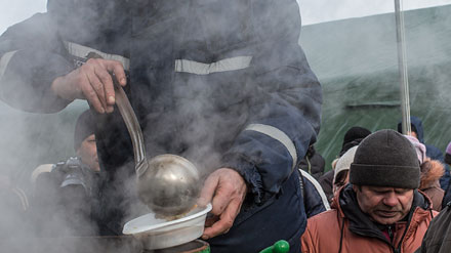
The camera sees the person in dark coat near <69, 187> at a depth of 445 cm.
